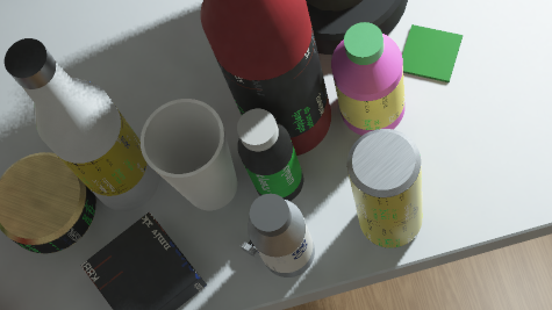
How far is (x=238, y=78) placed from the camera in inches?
28.20

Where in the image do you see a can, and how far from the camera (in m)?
[43, 203], 0.828 m

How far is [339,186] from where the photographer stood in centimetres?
83.0

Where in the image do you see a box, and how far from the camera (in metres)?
[143,275], 0.798 metres

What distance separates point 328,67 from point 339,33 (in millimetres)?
40

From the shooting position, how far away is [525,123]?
0.83m

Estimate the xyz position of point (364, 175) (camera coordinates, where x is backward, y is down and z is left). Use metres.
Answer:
(-0.687, 0.015, -0.063)

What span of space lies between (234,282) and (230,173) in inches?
3.68

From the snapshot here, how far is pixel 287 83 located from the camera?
2.375ft

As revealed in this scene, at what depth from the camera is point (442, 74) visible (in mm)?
851

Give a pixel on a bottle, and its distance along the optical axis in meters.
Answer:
(263,34), 0.665 meters

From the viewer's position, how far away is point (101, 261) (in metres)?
0.81

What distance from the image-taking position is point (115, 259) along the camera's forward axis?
807 millimetres

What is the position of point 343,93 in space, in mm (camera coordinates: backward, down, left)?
(-782, -50, -54)

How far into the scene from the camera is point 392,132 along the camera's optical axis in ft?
2.29
